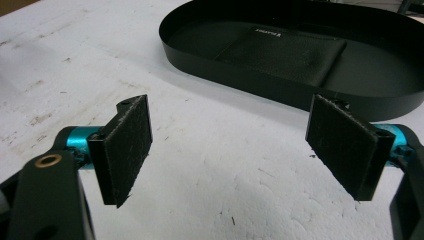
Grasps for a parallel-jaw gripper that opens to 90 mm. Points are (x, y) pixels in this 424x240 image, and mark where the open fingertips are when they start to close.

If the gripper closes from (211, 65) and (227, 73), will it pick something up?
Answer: No

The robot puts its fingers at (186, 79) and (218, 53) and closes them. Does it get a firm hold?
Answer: Yes

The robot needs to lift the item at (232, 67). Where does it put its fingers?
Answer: [[200, 76], [224, 59]]

